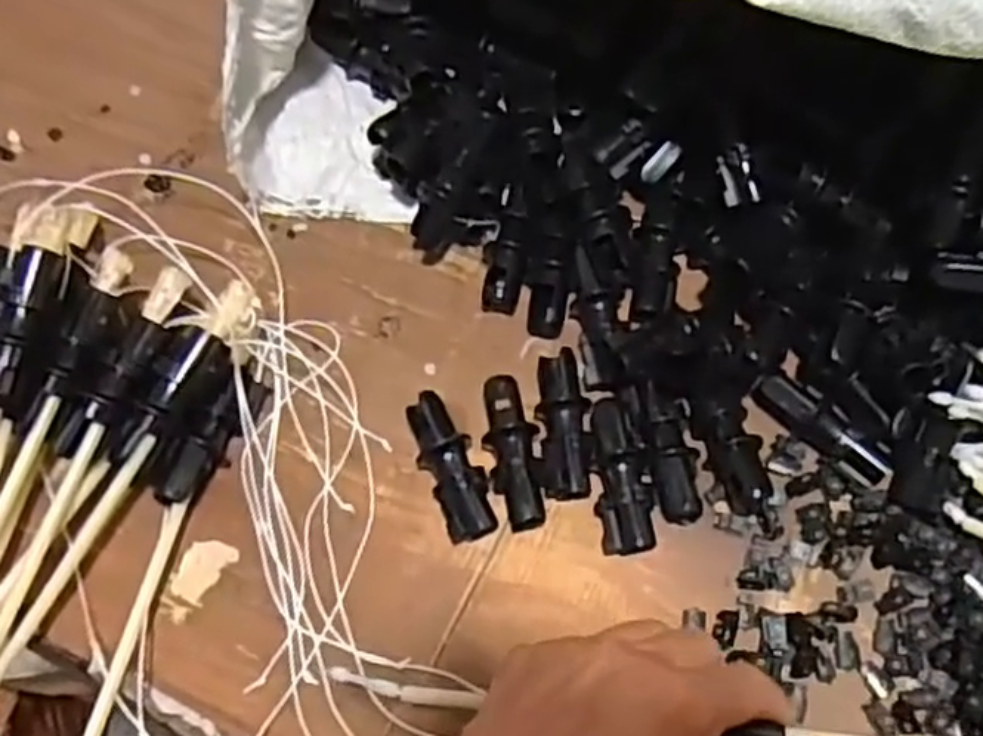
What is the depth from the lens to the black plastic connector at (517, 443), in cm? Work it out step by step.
Opposite edges: (506, 374), (518, 532)
Physical size across the view ≈ 7.0 cm
Size in pixels = √((518 − 506)² + (532 − 374)²) = 158 px
Focal length ≈ 960 px
Depth = focal length × physical size ÷ size in pixels = 960 × 7.0 ÷ 158 = 42.5 cm
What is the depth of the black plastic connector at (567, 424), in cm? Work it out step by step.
Opposite edges: (562, 347), (568, 501)
Physical size across the view ≈ 6.8 cm
Size in pixels = √((568 − 562)² + (501 − 347)²) = 154 px
Depth = focal length × physical size ÷ size in pixels = 960 × 6.8 ÷ 154 = 42.4 cm
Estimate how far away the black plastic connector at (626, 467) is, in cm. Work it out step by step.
Opposite edges: (616, 396), (626, 556)
Physical size across the view ≈ 7.0 cm
Size in pixels = √((626 − 616)² + (556 − 396)²) = 160 px
Depth = focal length × physical size ÷ size in pixels = 960 × 7.0 ÷ 160 = 42.0 cm
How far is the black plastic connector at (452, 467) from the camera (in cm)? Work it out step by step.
Opposite edges: (419, 393), (482, 537)
Physical size across the view ≈ 6.9 cm
Size in pixels = √((482 − 419)² + (537 − 393)²) = 157 px
Depth = focal length × physical size ÷ size in pixels = 960 × 6.9 ÷ 157 = 42.2 cm
